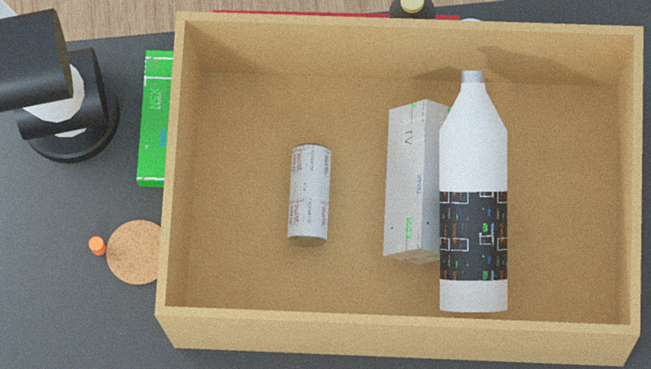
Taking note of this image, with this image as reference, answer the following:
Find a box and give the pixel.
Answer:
(414, 182)

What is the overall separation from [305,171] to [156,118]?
0.224m

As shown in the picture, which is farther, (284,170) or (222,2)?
(222,2)

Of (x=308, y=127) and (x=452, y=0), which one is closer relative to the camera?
(x=308, y=127)

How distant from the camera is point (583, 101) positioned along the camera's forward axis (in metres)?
2.874

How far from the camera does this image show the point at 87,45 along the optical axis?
2.928 metres

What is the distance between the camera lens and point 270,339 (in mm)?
2718

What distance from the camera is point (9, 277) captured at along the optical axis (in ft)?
9.336

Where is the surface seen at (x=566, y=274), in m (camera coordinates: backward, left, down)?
(-2.812, -0.324, 0.121)

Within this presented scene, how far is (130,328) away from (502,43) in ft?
2.066

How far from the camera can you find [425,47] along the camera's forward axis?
9.040 feet

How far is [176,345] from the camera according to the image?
279.5 cm

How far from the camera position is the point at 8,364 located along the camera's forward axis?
9.234ft

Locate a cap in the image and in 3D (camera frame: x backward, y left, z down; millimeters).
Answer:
(97,245), at (-2823, 308, 82)

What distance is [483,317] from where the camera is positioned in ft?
9.191

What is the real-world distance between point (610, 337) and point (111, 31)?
1.423 m

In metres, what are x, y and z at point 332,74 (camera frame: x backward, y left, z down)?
(-2.886, -0.009, -0.152)

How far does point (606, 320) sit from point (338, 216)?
38.7 cm
